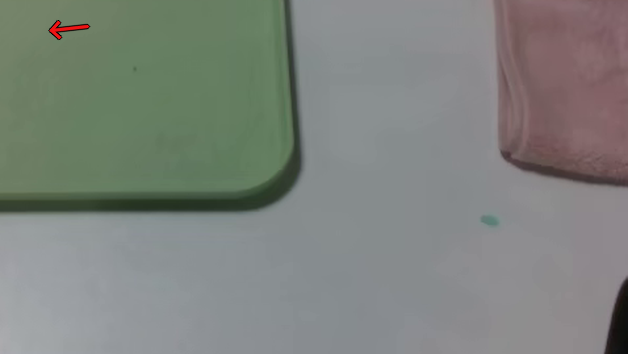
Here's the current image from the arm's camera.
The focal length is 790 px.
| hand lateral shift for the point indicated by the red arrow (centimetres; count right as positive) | -11 |
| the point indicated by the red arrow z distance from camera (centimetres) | 46 |
